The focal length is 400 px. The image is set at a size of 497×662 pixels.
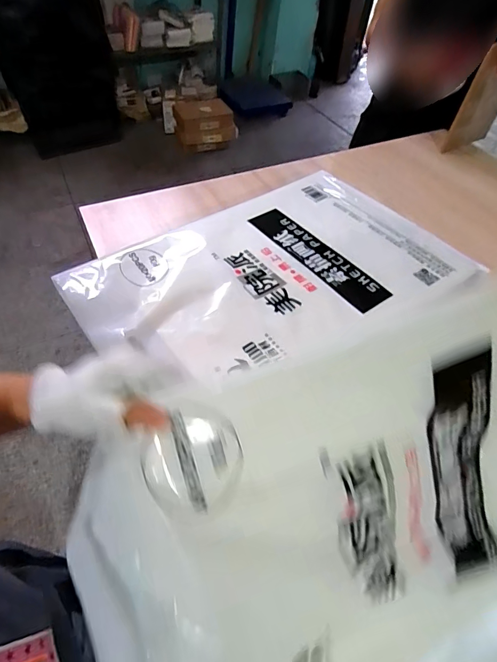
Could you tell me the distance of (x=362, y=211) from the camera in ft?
2.612

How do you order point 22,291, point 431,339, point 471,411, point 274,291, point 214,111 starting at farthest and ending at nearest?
point 214,111, point 22,291, point 274,291, point 471,411, point 431,339

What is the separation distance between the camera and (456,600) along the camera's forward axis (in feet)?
1.559

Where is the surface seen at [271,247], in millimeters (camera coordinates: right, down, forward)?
(35, -151, 704)

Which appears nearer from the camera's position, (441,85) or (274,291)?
(274,291)

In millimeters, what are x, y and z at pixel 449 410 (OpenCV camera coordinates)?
(189, 73, 414)

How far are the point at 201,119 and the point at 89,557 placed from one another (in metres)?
2.659

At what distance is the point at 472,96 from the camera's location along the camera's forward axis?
42.94 inches

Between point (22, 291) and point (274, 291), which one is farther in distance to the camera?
point (22, 291)

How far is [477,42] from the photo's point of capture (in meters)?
1.262

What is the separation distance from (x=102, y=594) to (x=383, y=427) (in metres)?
0.267

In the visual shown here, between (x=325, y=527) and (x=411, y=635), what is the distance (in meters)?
0.192

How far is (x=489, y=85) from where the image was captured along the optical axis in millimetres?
1088

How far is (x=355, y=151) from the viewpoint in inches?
46.48

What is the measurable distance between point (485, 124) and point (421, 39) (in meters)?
0.418

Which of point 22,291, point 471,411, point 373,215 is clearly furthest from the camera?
point 22,291

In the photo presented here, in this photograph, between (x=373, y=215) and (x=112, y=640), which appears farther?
(x=373, y=215)

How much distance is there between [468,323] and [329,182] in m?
0.537

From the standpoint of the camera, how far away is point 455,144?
1211 mm

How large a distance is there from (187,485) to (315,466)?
4.64 inches

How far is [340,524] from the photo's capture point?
384mm

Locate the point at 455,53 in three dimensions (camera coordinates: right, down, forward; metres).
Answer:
(0.644, -0.883, 1.293)

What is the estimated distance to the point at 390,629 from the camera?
0.462 metres
